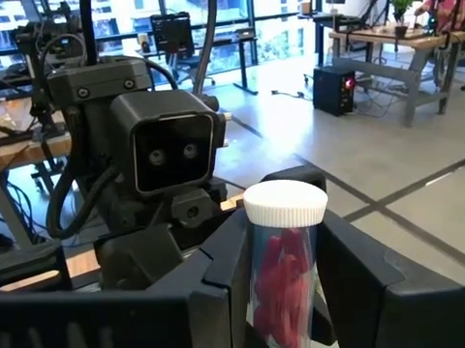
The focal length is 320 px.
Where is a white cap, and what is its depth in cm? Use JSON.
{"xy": [284, 202], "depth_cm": 8.8}
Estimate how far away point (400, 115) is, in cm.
341.7
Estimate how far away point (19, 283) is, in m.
0.131
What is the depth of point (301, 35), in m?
4.809
